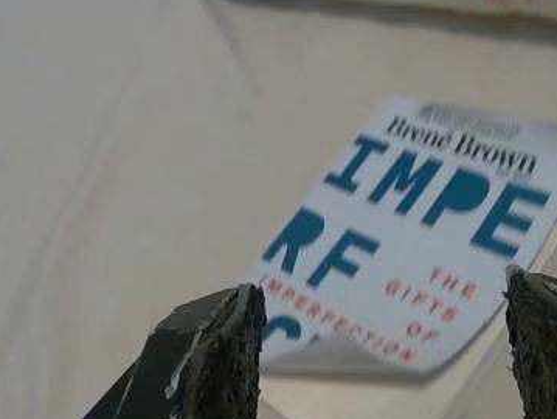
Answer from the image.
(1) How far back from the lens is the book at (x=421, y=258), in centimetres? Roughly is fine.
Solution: 32 centimetres
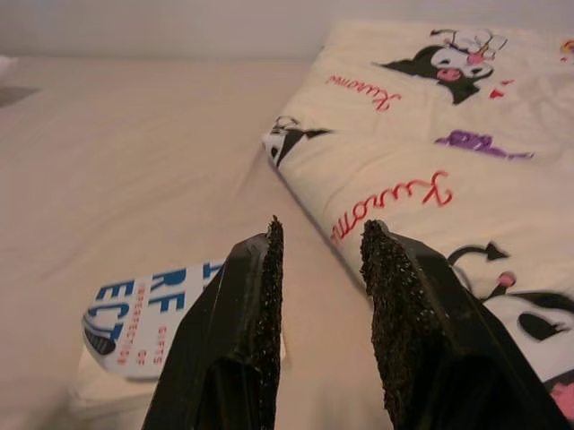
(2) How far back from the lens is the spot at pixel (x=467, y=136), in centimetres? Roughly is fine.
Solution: 51 centimetres
